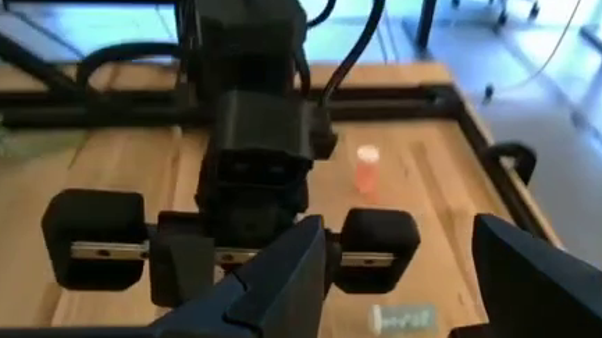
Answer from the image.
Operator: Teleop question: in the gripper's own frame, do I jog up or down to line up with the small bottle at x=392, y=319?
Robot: Down
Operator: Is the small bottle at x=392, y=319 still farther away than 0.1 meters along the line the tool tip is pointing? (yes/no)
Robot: Yes
